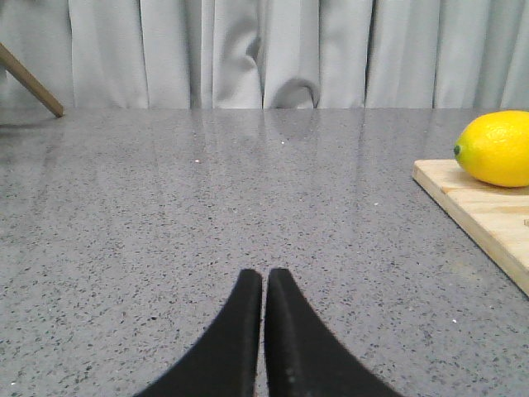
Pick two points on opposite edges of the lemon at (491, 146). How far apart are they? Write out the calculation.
Real span ≈ 5.9 cm
Opposite edges: (491, 112), (491, 183)
Span in the image = 183 − 112 = 71 px
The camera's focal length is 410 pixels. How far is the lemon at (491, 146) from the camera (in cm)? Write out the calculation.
Depth = focal length × real span / span in the image = 410 × 5.9 / 71 = 34.1 cm
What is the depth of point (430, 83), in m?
0.716
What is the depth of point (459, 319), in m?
0.232
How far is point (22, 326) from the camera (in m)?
0.229
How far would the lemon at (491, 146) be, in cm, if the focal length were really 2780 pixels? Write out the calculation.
Depth = focal length × real span / span in the image = 2780 × 5.9 / 71 = 231.0 cm
